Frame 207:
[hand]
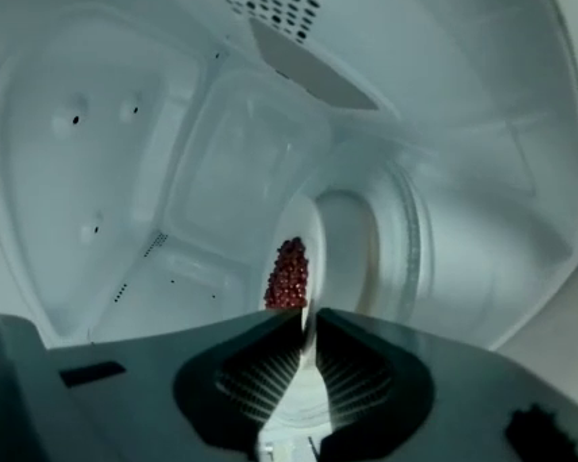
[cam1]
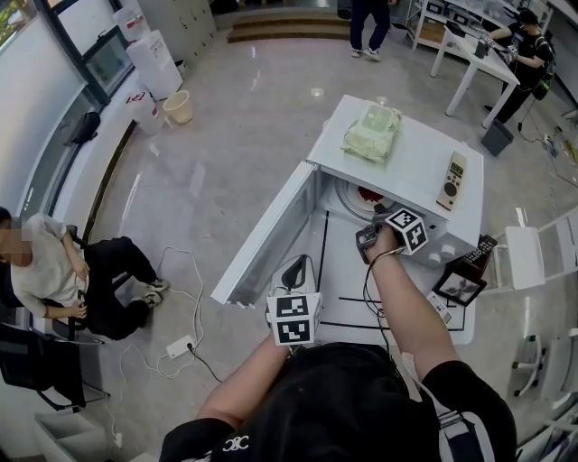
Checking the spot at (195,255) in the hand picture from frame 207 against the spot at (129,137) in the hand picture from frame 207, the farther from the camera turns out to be the spot at (195,255) in the hand picture from frame 207.
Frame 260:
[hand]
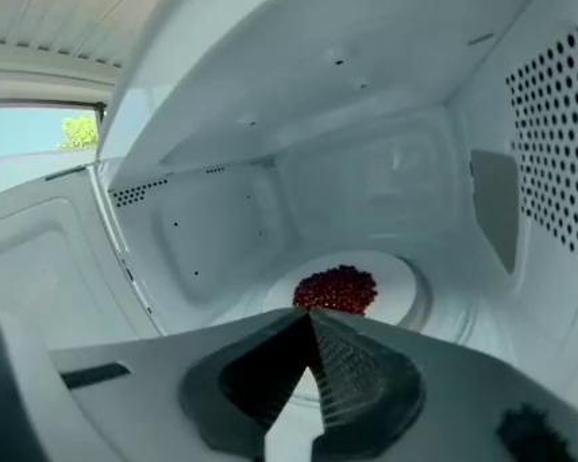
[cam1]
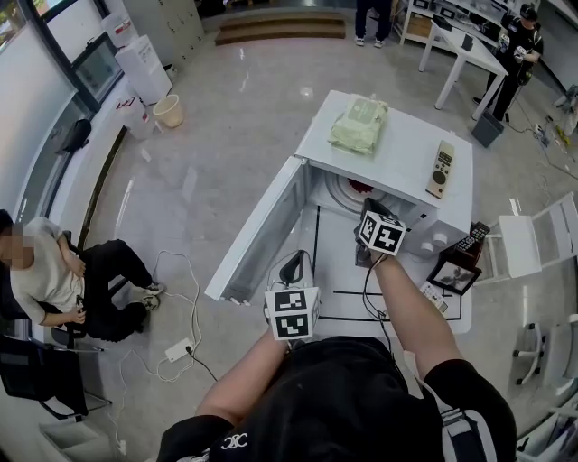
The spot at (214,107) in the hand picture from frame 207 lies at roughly 225 mm from the camera.
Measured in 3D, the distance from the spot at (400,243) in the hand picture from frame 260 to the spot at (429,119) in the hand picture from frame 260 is 177 mm.
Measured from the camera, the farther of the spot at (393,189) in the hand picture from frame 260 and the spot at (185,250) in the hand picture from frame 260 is the spot at (393,189) in the hand picture from frame 260.
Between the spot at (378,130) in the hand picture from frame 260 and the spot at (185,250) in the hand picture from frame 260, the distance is 289 mm.
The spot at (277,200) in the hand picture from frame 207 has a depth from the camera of 299 mm.
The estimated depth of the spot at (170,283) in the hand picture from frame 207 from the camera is 276 mm.
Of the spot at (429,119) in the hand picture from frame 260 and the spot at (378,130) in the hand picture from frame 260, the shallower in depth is the spot at (429,119) in the hand picture from frame 260.
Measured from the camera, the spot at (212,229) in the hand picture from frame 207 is 316 mm away.
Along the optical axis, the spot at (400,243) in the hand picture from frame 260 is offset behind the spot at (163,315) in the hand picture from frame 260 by 73 mm.
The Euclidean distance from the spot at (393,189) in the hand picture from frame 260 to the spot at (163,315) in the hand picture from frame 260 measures 326 mm.
